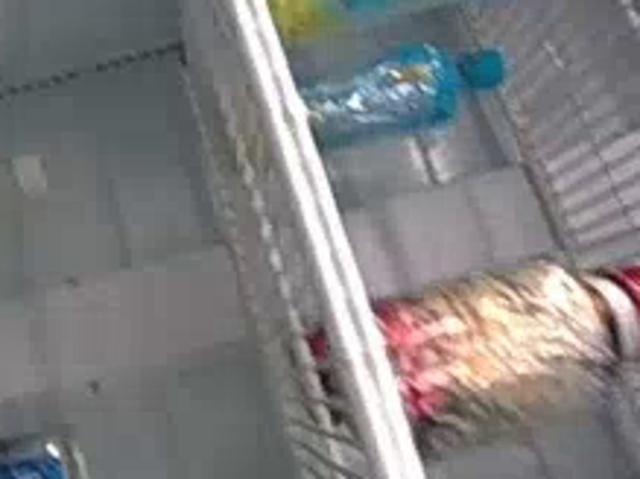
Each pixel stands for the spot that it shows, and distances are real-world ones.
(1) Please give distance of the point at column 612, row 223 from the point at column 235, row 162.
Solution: 339 mm or so.
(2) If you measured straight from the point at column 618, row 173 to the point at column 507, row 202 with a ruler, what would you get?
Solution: Approximately 89 mm.
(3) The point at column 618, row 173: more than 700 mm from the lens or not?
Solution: no
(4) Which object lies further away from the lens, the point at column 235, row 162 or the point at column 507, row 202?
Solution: Looks like the point at column 507, row 202.
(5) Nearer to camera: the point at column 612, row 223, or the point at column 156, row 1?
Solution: Closer: the point at column 156, row 1
